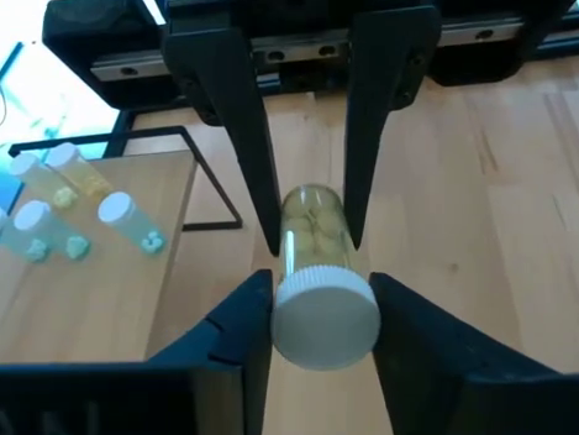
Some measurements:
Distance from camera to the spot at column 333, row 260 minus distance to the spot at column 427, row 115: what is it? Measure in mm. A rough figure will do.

-453

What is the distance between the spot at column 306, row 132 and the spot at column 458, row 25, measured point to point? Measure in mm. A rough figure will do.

441

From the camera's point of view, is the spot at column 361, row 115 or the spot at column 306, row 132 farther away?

spot at column 306, row 132

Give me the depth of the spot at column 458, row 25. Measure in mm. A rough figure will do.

155

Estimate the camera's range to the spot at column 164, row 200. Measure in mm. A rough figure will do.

377

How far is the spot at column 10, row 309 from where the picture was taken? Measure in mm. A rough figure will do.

348

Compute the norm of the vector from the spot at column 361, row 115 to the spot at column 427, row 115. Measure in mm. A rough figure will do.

463

